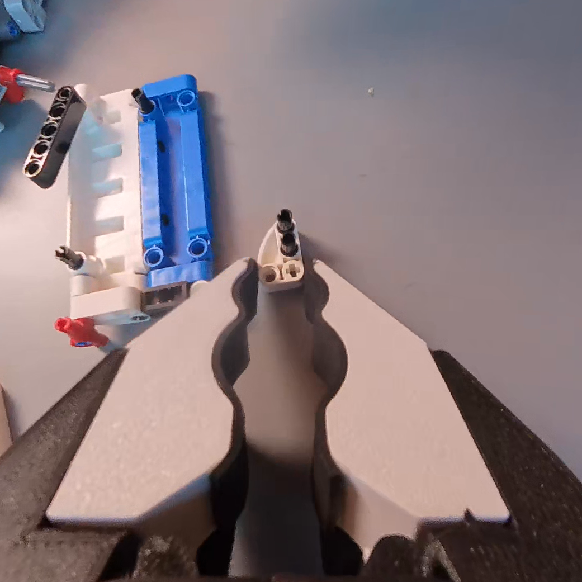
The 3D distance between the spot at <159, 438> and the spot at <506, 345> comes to 11.2 centimeters.
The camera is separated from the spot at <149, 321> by 15.8 centimeters.
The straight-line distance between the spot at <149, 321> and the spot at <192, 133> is 7.3 centimeters.
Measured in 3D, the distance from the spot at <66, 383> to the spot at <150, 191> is 7.4 centimeters.
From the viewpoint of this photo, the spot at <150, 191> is 16.6 centimeters away.
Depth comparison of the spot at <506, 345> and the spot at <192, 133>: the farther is the spot at <192, 133>.
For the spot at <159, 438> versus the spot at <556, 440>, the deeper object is the spot at <556, 440>.
